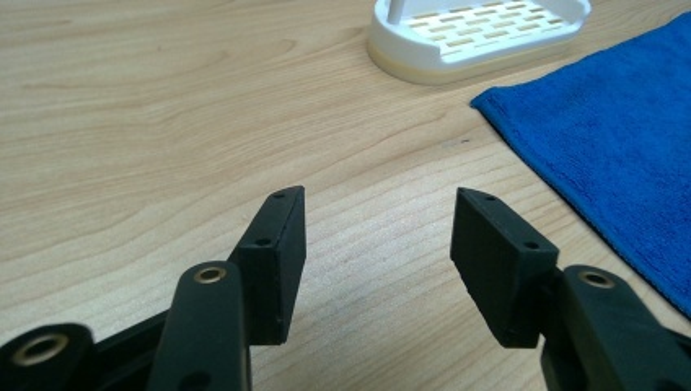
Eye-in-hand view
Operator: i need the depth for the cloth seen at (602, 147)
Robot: 193 mm
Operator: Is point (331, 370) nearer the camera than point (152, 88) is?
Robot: yes
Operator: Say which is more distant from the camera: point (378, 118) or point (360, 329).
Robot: point (378, 118)
